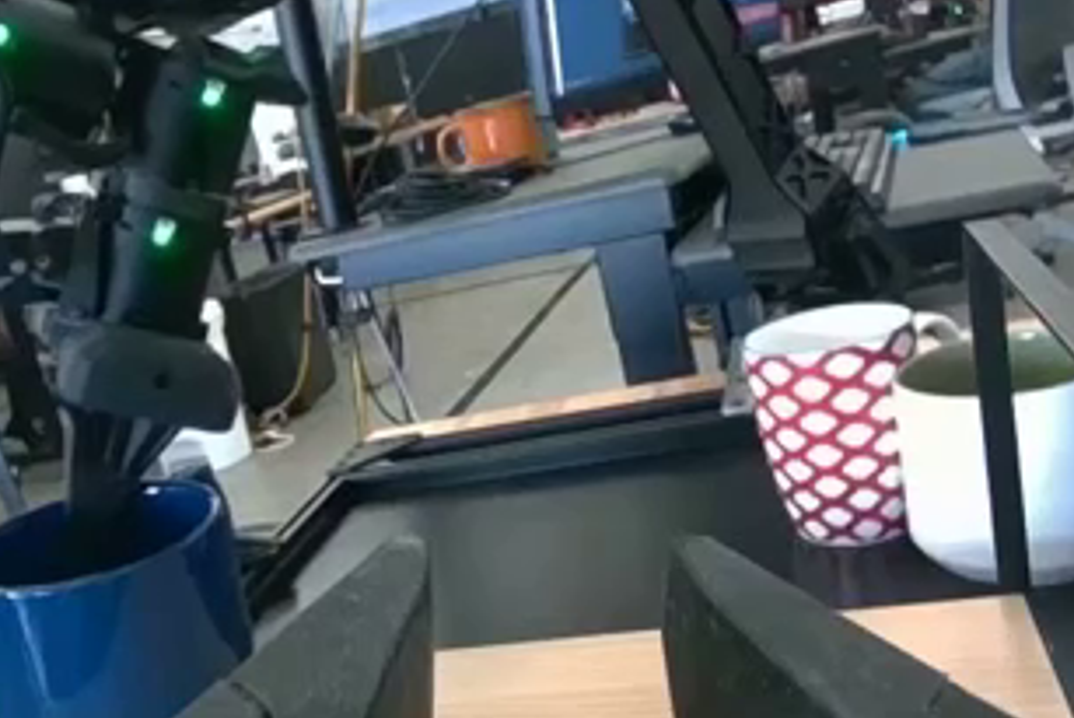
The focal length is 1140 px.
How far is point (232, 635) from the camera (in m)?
0.46
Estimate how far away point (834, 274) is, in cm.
69.6
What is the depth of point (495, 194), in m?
1.24
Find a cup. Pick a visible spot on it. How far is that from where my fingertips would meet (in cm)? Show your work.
Where the fingertips would meet: pixel (552, 583), depth ≈ 11.0 cm
Cup: pixel (823, 359), depth ≈ 53.4 cm
Forward = object depth − fingertip depth = 53.4 − 11.0 = 42.4 cm
Right of the fingertips ≈ 16.7 cm
Down from the fingertips ≈ -3.1 cm
Distance = √(forward² + right² + down²) = √(42.4² + 16.7² + (-3.1)²) = 45.7 cm
